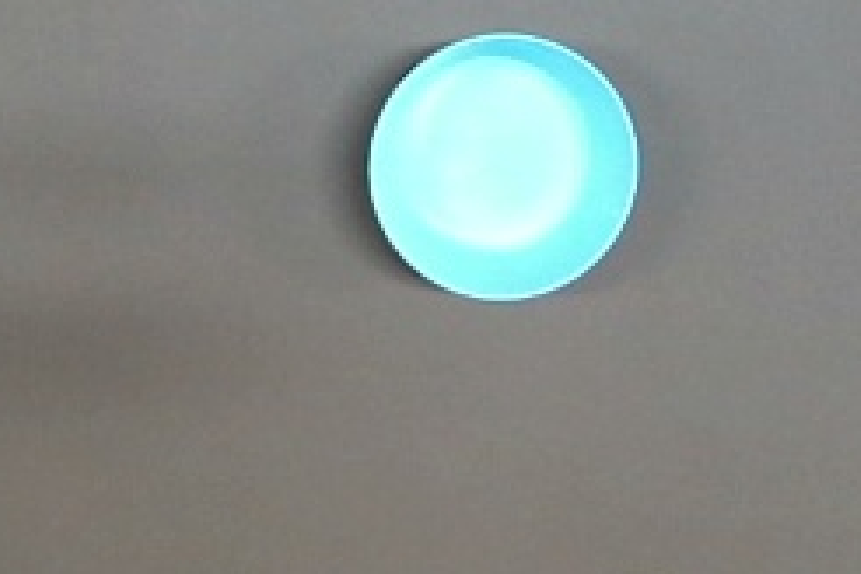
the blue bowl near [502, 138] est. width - 5 in
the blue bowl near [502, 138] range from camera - 25 in
